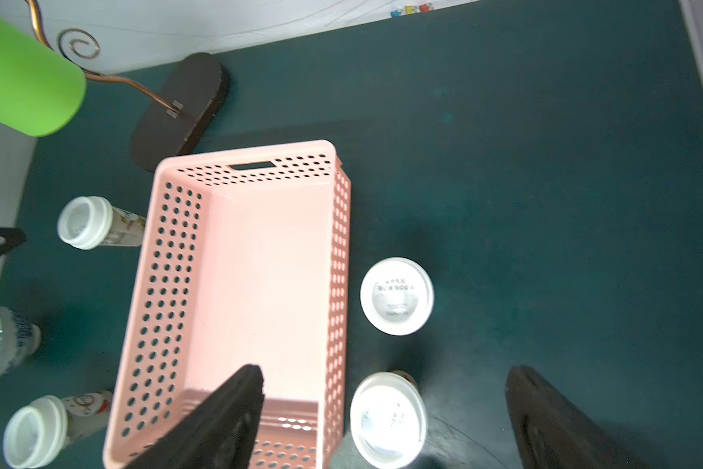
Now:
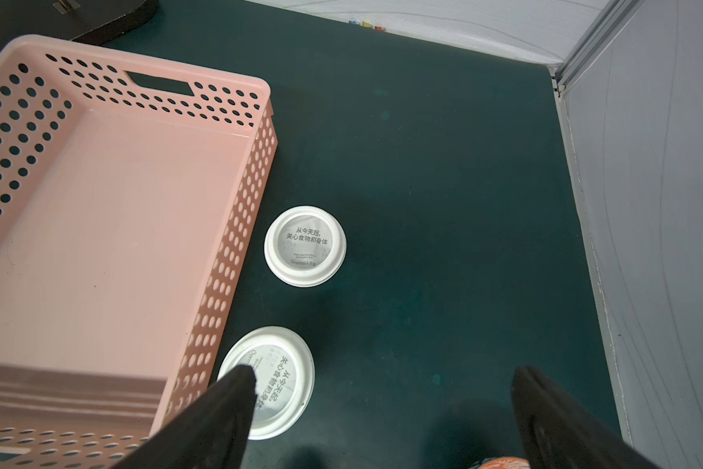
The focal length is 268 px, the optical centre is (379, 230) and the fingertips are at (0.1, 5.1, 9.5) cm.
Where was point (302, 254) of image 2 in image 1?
[394, 304]
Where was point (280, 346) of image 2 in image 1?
[392, 394]
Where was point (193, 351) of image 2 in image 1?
[329, 376]
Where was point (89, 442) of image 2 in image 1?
[280, 452]
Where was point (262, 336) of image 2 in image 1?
[376, 386]
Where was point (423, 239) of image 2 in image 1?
[513, 251]
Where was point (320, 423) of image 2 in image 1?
[437, 438]
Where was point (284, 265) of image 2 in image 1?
[381, 319]
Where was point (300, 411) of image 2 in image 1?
[420, 446]
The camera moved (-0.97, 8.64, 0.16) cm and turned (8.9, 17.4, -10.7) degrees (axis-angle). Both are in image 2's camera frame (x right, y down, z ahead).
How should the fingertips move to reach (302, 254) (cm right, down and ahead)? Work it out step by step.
Match in image 1: (394, 304)
Lens distortion: small
With the camera's turn undone = (394, 304) rotated by (-8.9, -17.4, 10.7) degrees = (290, 349)
Shift in y = 349 - 254 = 95 px
Pixels from centre = 349 - 230 = 119 px
Depth = (focal length * move down - pixels from centre * move ahead) / shift = (268 * 8.64 - 119 * 0.16) / 95 = (2315.52 - 19.04) / 95 = 2296.48 / 95 = 24.2 cm
Right of the camera: about -6.9 cm
Down from the camera: about 2.0 cm
Offset = (right, down, depth) - fingertips = (-6.9, 2.0, 24.2) - (0.1, 5.1, 9.5) = (-7.0, -3.1, 14.7) cm
Would closing now pinch that exact spot? no
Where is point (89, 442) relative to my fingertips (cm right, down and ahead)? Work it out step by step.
Match in image 1: (280, 452)
Lens distortion: small, but non-square pixels can throw off triangulation
Depth by eye: about 20.5 cm
Right of the camera: about -22.2 cm
Down from the camera: about 15.1 cm
Offset = (right, down, depth) - fingertips = (-22.2, 15.1, 20.5) - (0.1, 5.1, 9.5) = (-22.3, 10.0, 11.0) cm
Would closing now pinch that exact spot? no
